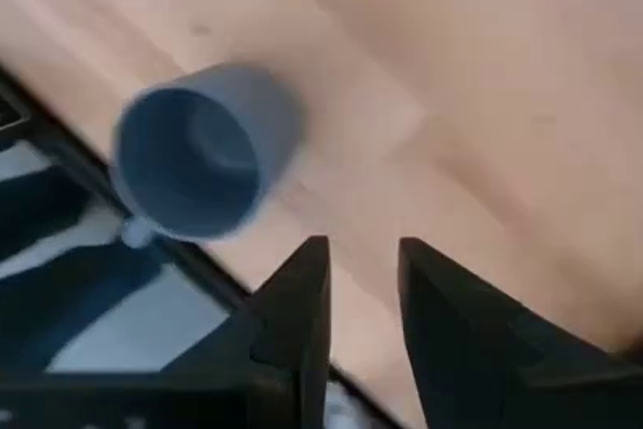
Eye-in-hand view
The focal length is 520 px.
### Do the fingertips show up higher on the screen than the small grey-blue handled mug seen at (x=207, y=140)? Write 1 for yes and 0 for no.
0.

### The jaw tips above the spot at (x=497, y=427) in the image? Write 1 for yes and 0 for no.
1.

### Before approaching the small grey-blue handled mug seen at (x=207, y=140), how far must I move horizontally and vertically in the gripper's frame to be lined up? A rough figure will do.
9 cm to the left, then 5 cm down.

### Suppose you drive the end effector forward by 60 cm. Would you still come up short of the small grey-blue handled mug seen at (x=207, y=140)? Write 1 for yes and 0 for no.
0

